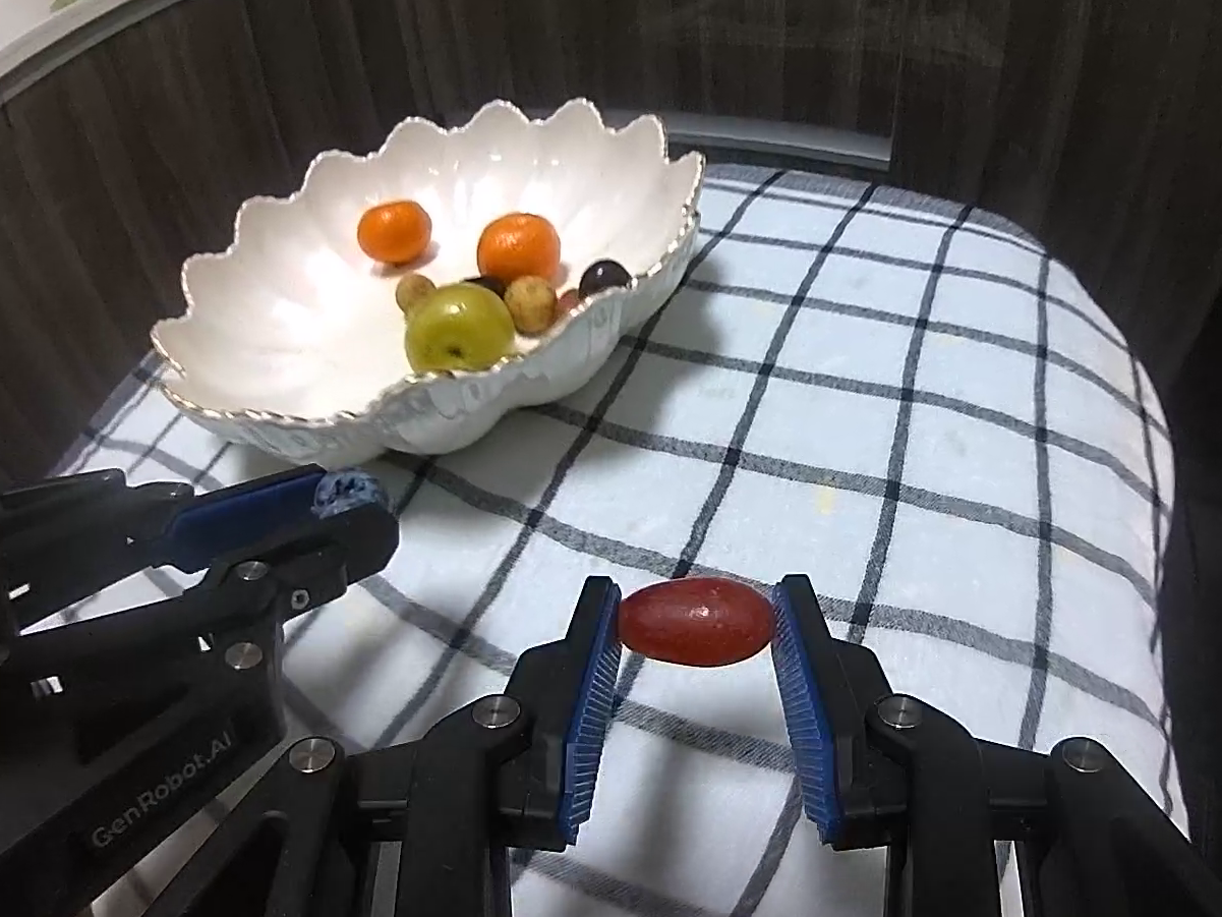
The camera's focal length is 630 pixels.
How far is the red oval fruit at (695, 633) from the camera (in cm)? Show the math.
Physical size ≈ 1.6 cm
Endpoints: (695, 578), (695, 665)
Size in the image = 665 - 578 = 87 px
Depth = focal length * physical size / size in the image = 630 * 1.6 / 87 = 11.6 cm
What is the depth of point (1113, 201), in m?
0.519
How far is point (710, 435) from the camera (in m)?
0.249
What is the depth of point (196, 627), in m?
0.079
